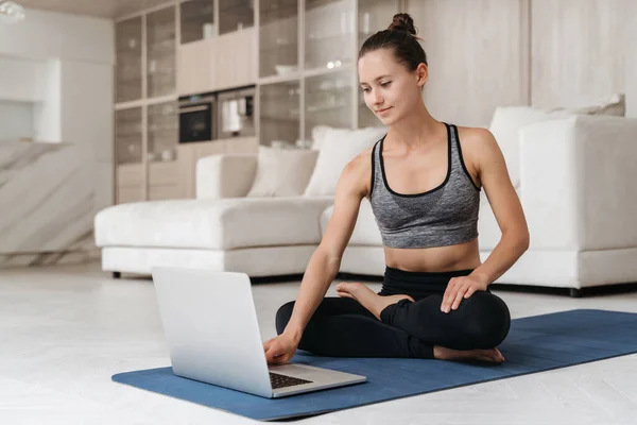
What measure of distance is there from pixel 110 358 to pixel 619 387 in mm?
1215

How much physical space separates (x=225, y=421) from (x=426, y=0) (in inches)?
212

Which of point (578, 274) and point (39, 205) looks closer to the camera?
point (578, 274)

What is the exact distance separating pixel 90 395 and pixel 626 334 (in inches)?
60.6

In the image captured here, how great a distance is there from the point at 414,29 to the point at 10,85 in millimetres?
7587

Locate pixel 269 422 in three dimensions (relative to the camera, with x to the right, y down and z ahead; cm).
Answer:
(-8, 35, 146)

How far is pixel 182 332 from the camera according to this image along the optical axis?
1833mm

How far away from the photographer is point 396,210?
6.73ft

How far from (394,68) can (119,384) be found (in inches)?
35.3

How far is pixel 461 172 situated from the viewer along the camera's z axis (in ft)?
6.57

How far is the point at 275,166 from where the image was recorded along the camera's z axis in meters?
5.58

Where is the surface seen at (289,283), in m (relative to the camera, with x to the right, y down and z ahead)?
(-0.15, 0.37, 4.60)

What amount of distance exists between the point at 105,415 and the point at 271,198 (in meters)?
3.51

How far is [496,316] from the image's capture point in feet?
6.08

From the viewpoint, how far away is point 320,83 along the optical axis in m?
6.94

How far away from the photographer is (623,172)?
3.78 meters

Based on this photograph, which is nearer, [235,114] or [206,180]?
[206,180]

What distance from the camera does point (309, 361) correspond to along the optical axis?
2.04 meters

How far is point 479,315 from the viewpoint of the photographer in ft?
6.05

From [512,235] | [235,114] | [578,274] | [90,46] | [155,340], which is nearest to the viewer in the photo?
[512,235]

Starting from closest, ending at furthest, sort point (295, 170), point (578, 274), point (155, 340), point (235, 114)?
point (155, 340) < point (578, 274) < point (295, 170) < point (235, 114)

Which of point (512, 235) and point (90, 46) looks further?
point (90, 46)

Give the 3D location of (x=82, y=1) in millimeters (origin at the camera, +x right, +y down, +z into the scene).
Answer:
(-2272, -2027, 8469)
